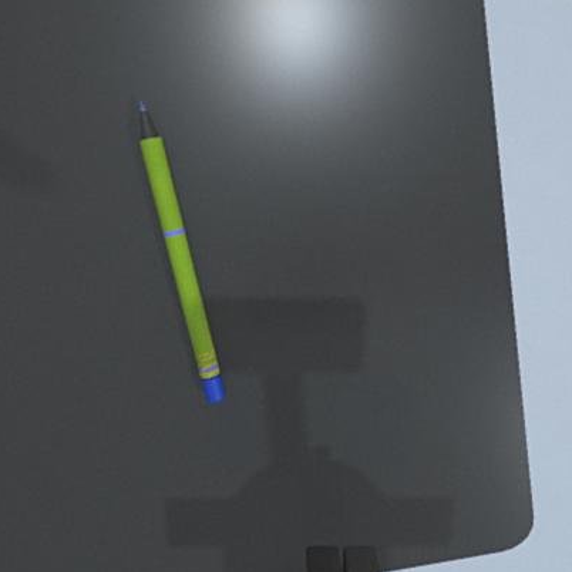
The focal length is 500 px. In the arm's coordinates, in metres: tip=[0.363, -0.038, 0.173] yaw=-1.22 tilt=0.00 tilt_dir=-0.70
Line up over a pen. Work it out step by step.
Pen: at (179, 256)
Where the gripper would land: (316, 374)
Error right in the image ≈ -0.050 m
Error up in the image ≈ 0.049 m
Image right, in the arm's axes = (cos(yaw), sin(yaw)) = (cos(-1.22), sin(-1.22)) = (0.344, -0.939)
Image up, in the arm's axes = (-sin(yaw), cos(yaw)) = (0.939, 0.344)
Move = error right × image right + error up × image up = -0.050 × (0.344, -0.939) + 0.049 × (0.939, 0.344) = (0.029, 0.064) m
Goal = tip + move = (0.363, -0.038) + (0.029, 0.064) = (0.392, 0.026) m
Distance to move = √(0.029² + 0.064²) = 0.070 m
Lined up to begin with (within 0.02 m)? 0.070 ≥ 0.02, so no
